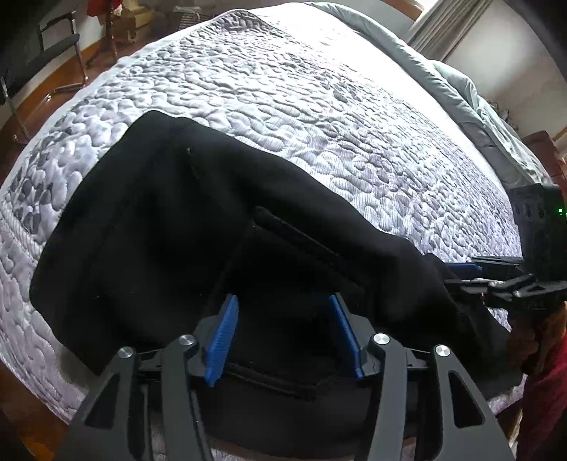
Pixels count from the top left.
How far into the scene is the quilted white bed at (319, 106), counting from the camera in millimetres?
around 239 mm
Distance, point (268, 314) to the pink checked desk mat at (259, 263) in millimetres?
no pink checked desk mat visible
